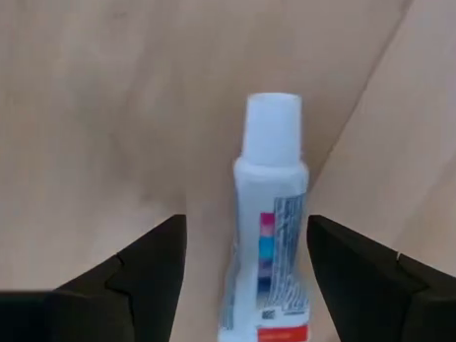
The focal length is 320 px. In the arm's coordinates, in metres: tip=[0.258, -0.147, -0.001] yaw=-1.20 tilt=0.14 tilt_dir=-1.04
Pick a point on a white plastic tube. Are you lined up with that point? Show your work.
White plastic tube: pixel (269, 223)
Spot straight below the gripper: (249, 232)
Error right in the image: about 0.003 m
Error up in the image: about 0.008 m
Image right, in the arm's axes = (cos(yaw), sin(yaw)) = (cos(-1.20), sin(-1.20)) = (0.362, -0.932)
Image up, in the arm's axes = (-sin(yaw), cos(yaw)) = (0.932, 0.362)
Move = error right * image right + error up * image up = 0.003 * (0.362, -0.932) + 0.008 * (0.932, 0.362) = (0.009, 0.000) m
New position = tip + move = (0.258, -0.147) + (0.009, 0.000) = (0.267, -0.147) m
Distance to move = sqrt(0.009^2 + 0.000^2) = 0.009 m
Lined up (within 0.02 m)? 0.009 < 0.02, so yes
